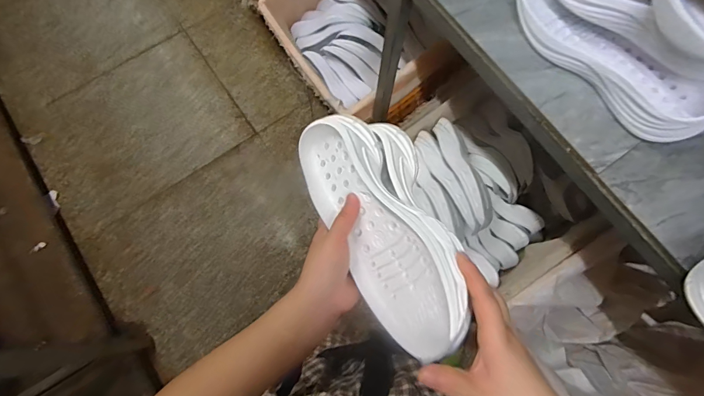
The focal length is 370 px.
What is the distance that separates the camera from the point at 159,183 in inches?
59.16

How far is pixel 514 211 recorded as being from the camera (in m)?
0.977

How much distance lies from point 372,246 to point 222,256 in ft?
3.751

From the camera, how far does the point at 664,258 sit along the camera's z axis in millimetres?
454

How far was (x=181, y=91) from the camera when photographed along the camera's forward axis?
64.35 inches

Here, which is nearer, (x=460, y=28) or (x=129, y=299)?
(x=460, y=28)

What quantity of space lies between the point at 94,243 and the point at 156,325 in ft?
1.305

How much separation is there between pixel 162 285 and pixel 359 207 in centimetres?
126.7

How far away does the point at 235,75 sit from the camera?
164.0 cm

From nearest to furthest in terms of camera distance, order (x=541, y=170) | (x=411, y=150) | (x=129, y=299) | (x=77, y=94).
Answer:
(x=411, y=150) → (x=541, y=170) → (x=129, y=299) → (x=77, y=94)

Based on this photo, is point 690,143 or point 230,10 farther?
point 230,10

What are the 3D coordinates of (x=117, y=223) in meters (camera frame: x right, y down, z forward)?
(-0.908, 0.098, 1.446)

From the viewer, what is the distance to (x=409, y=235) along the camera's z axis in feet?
1.183

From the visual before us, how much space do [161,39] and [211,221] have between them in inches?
35.77

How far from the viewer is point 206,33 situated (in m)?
1.710

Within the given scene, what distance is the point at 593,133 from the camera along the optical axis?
1.596 ft

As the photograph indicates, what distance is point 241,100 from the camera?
62.72 inches

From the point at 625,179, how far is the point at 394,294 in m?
0.341

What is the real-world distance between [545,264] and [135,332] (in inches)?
52.51

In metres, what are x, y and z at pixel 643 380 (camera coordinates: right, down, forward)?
(0.756, 0.473, 0.970)

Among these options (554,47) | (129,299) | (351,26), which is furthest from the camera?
(129,299)

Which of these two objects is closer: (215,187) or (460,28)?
(460,28)

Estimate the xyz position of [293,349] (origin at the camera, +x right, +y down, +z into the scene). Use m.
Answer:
(-0.055, 0.145, 0.357)
